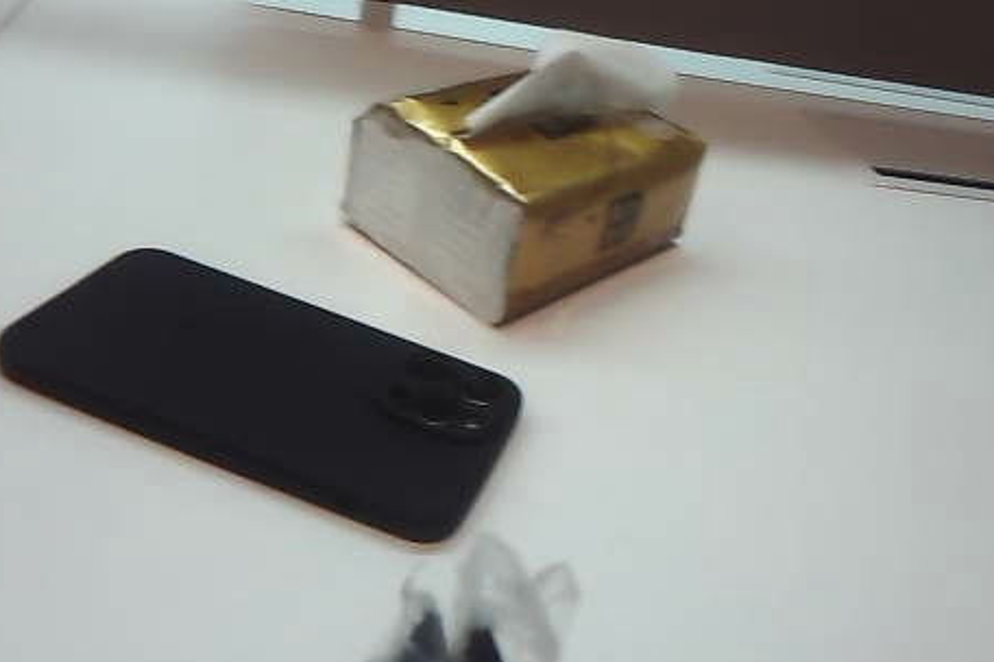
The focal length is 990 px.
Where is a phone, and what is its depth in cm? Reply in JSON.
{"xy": [380, 427], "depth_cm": 31.9}
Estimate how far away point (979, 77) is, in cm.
74.6
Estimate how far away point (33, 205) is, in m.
0.401
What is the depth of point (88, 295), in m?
0.345
